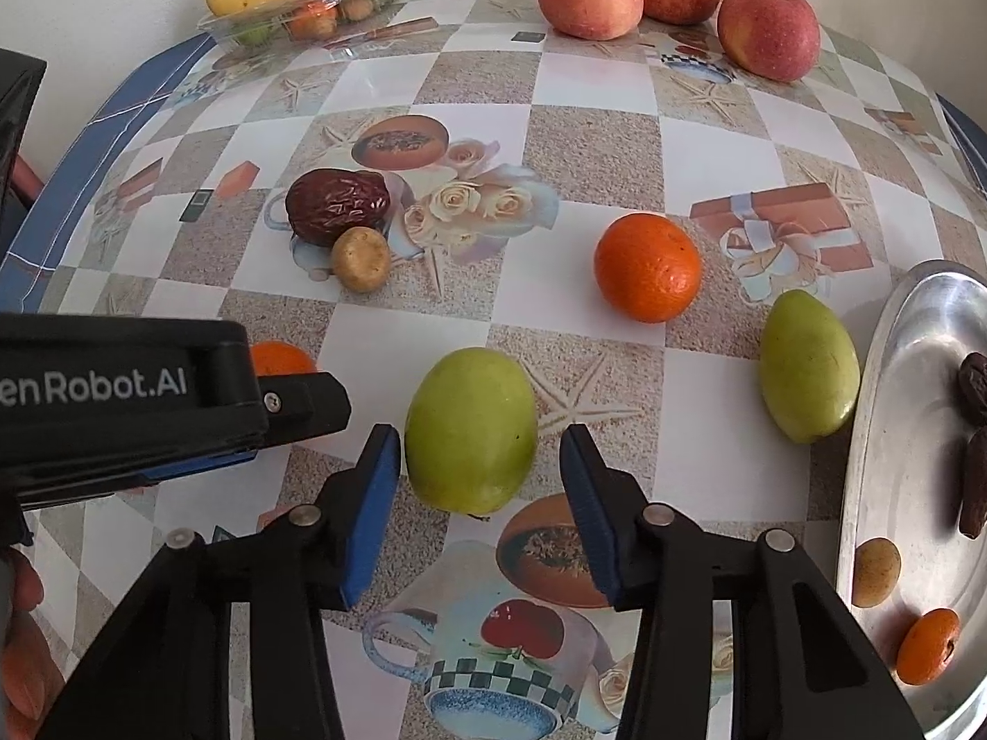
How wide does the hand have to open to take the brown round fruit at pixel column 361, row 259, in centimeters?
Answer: That'd be about 2.3cm.
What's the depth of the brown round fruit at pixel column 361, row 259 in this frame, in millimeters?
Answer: 156mm from the camera.
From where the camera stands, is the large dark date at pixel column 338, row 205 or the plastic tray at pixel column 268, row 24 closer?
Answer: It's the large dark date.
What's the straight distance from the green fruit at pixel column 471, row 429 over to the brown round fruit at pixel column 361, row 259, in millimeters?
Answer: About 82mm apart.
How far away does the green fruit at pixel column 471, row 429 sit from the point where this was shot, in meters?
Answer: The depth is 0.110m.
